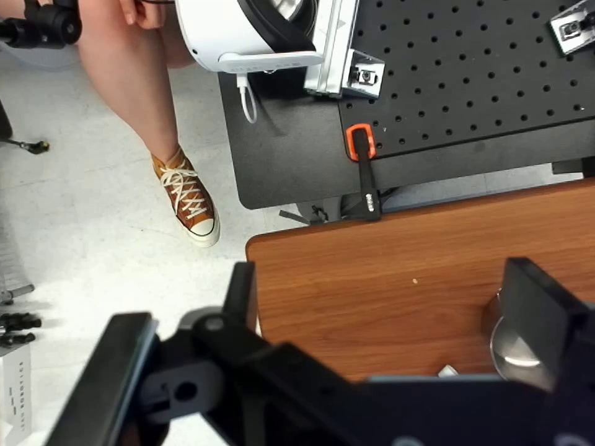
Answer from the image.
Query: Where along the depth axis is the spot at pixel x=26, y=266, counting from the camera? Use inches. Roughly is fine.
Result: The depth is 59 in.
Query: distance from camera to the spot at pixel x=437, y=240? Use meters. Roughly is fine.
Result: Maybe 0.50 m.
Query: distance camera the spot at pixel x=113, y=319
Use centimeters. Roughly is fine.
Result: I'd estimate 11 cm.
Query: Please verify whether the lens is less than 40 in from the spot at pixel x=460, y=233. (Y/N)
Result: Y
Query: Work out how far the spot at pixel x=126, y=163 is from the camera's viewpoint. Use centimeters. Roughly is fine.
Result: 140 cm from the camera.
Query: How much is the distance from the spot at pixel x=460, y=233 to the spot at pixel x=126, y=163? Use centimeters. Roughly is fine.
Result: I'd say 116 cm.
